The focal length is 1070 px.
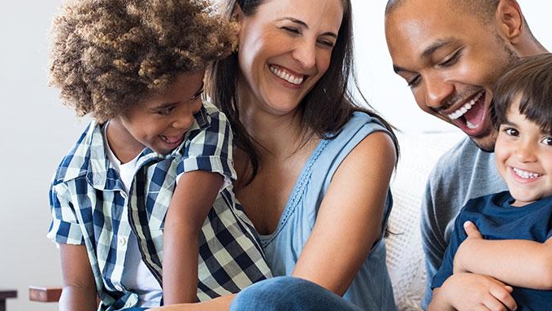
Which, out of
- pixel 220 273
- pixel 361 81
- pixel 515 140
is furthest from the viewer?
pixel 361 81

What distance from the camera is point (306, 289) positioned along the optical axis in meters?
1.23

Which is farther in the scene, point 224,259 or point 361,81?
point 361,81

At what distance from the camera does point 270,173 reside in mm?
1776

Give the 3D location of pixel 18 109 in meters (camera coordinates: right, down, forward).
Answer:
(-0.77, -0.14, 3.22)

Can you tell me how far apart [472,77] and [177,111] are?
449 millimetres

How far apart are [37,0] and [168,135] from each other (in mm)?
1842

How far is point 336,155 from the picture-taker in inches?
65.2

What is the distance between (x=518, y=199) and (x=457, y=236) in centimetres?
10

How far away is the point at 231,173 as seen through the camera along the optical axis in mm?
1598

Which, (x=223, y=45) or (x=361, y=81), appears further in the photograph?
(x=361, y=81)

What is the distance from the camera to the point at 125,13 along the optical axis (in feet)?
5.01

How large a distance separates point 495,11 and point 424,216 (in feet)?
1.14

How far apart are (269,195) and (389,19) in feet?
1.14

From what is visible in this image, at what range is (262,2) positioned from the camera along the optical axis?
5.63 feet

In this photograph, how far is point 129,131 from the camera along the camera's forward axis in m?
1.59

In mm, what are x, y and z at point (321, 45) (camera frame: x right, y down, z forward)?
(73, -176, 1715)

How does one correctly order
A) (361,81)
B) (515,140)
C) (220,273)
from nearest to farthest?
1. (515,140)
2. (220,273)
3. (361,81)

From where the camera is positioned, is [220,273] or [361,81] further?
[361,81]

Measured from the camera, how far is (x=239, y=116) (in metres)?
1.82

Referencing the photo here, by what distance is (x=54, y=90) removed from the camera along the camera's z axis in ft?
10.7

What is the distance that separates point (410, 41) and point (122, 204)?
1.67 feet

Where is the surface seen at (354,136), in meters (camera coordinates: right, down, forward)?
(0.12, -0.03, 1.66)
